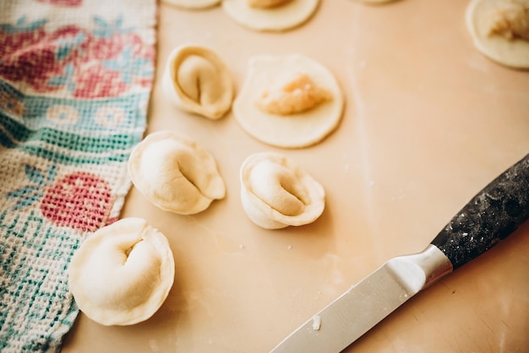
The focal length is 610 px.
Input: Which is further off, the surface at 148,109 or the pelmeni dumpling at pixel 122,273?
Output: The surface at 148,109
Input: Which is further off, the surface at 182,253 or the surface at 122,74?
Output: The surface at 122,74
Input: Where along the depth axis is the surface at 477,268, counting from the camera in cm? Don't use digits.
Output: Twenty-nine centimetres
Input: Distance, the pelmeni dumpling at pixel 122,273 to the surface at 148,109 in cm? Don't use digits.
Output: Ten centimetres
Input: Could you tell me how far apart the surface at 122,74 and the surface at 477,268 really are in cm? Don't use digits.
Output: Twenty-one centimetres
